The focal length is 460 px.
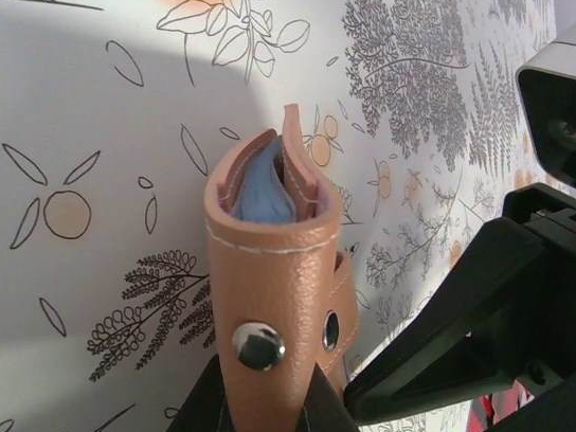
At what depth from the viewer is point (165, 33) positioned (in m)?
0.102

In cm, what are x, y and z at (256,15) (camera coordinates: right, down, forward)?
(-0.9, -5.6, 12.8)

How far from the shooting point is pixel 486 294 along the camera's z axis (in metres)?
0.140

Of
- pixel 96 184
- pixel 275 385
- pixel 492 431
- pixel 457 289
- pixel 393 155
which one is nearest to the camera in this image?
pixel 275 385

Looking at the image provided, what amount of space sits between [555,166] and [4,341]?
14.7cm

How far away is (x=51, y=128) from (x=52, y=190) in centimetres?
1.1

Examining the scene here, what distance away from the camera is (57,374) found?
79mm

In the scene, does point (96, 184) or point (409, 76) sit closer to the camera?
point (96, 184)

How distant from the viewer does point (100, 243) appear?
0.087 meters

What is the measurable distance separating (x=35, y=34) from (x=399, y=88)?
160 millimetres

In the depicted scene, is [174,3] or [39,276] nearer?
[39,276]

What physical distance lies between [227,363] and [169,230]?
0.149 ft

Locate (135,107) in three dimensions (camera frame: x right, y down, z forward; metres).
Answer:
(-0.032, -0.023, 0.095)

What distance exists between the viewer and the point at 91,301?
85 mm

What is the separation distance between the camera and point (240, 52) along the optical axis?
4.81 inches

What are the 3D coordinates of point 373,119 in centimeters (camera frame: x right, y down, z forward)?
(3.3, -3.8, 18.3)

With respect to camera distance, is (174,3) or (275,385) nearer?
(275,385)

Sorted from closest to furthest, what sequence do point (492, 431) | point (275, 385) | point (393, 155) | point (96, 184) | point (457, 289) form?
point (275, 385) → point (96, 184) → point (492, 431) → point (457, 289) → point (393, 155)

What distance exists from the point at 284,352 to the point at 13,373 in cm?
4.8

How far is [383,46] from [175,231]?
0.442ft

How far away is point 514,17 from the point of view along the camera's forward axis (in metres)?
0.407

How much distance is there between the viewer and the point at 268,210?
70 mm

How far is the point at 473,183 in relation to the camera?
0.289 meters
